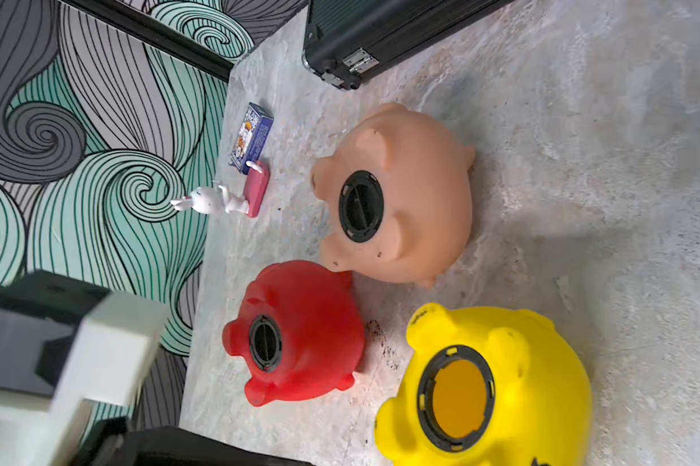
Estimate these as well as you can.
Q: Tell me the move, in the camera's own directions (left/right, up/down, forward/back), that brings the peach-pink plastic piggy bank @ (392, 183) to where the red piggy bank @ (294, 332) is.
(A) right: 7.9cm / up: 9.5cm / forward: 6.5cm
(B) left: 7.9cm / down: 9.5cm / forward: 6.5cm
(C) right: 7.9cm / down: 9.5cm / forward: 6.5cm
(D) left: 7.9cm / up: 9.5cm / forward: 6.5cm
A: B
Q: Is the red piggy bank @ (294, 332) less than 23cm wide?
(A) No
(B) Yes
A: B
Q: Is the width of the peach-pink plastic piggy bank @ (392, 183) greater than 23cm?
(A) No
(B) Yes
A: A
